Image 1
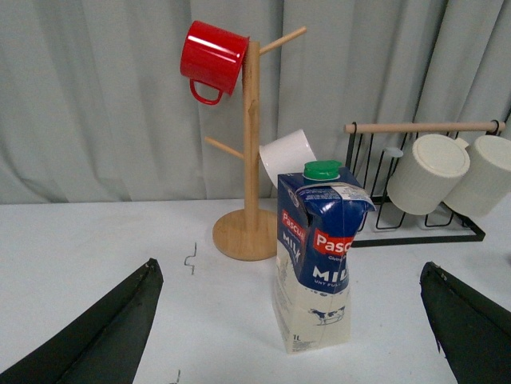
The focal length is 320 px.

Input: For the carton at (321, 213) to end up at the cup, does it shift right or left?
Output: left
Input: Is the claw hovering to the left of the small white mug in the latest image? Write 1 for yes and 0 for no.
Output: 1
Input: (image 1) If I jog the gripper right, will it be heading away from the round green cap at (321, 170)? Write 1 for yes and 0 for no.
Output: 0
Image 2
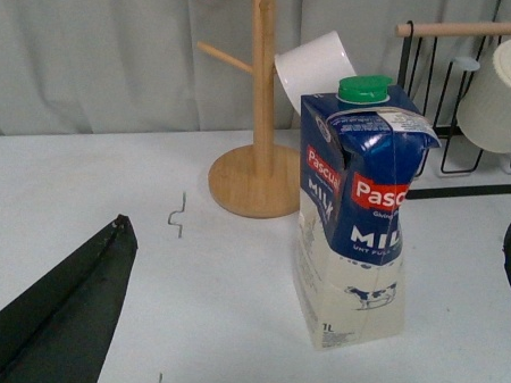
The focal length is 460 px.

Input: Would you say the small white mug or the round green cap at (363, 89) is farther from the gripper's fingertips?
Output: small white mug
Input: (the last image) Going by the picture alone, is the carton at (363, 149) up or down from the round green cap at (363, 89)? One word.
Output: down
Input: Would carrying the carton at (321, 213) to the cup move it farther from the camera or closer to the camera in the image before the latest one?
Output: farther
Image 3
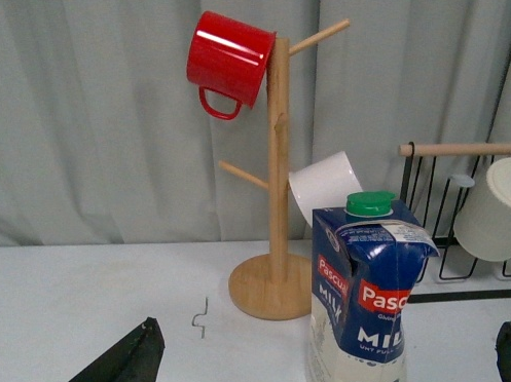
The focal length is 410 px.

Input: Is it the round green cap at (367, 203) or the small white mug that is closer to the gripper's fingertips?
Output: round green cap
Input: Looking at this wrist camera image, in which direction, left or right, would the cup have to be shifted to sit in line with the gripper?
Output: right
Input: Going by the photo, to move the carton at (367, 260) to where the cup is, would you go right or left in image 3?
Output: left
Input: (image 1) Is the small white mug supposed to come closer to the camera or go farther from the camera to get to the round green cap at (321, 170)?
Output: closer
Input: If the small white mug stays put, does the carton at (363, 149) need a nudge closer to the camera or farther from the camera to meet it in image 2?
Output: farther
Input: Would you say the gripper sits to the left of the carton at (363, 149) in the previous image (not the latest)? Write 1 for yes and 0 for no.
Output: 1
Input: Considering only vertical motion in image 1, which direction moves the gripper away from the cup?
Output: down
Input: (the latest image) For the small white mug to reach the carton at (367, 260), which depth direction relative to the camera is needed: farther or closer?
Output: closer
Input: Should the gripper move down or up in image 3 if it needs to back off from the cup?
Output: down
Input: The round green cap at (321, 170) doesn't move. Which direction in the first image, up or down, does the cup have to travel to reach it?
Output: down
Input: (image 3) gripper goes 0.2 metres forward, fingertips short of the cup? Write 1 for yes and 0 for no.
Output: 1
